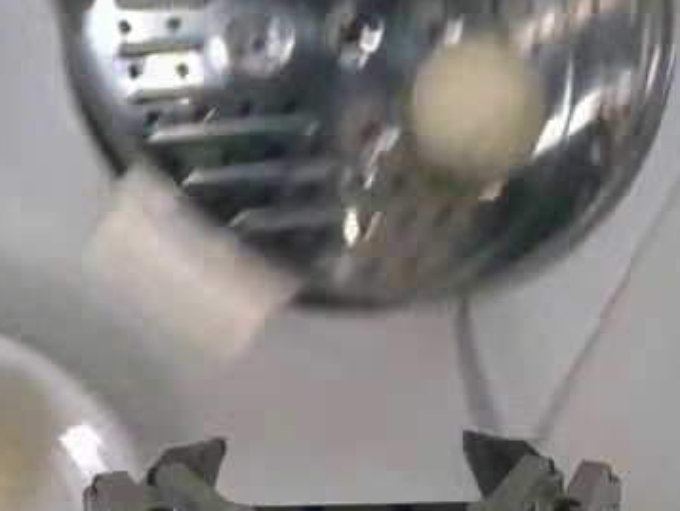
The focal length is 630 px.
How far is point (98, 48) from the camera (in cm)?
29.5
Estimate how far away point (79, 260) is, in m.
0.436
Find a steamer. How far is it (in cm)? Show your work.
Position in the image: (290, 145)
Edge pixels: (92, 130), (658, 130)
Span in pixels = 658 - 92 = 566 px
Actual span ≈ 27.2 cm
Depth = focal length × actual span / span in pixels = 630 × 27.2 / 566 = 30.3 cm
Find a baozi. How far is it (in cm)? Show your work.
Position in the image: (477, 94)
Edge pixels: (449, 173), (501, 44)
Span in pixels = √((501 - 449)² + (173 - 44)²) = 139 px
Actual span ≈ 6.9 cm
Depth = focal length × actual span / span in pixels = 630 × 6.9 / 139 = 31.3 cm
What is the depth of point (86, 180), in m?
0.438
